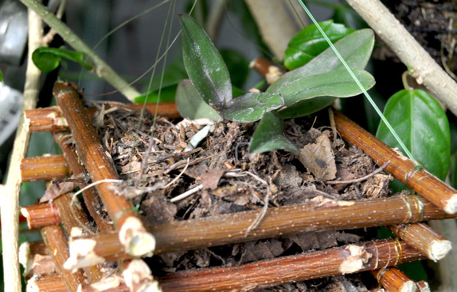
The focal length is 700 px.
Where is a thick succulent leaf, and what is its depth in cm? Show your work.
Location: (330, 62)
Edges: (267, 89), (373, 40)
Size in the image = √((373 - 267)² + (89 - 40)²) = 117 px
True size ≈ 9.7 cm
Distance from the camera = focal length × true size / size in the image = 700 × 9.7 / 117 = 58.0 cm
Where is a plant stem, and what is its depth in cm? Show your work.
Location: (264, 230)
Edges: (71, 248), (447, 214)
Size in the image = √((447 - 71)² + (248 - 214)²) = 378 px
True size ≈ 24.5 cm
Distance from the camera = focal length × true size / size in the image = 700 × 24.5 / 378 = 45.4 cm
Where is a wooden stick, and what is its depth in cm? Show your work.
Location: (102, 172)
Edges: (58, 82), (141, 255)
Size in the image = √((141 - 58)² + (255 - 82)²) = 192 px
True size ≈ 13.3 cm
Distance from the camera = focal length × true size / size in the image = 700 × 13.3 / 192 = 48.5 cm
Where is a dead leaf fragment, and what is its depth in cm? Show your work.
Location: (319, 158)
Edges: (313, 143), (327, 179)
Size in the image = √((327 - 313)² + (179 - 143)²) = 39 px
True size ≈ 3.0 cm
Distance from the camera = focal length × true size / size in the image = 700 × 3.0 / 39 = 53.8 cm
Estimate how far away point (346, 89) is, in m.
0.516
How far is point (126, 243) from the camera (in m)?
0.411
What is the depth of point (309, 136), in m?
0.562
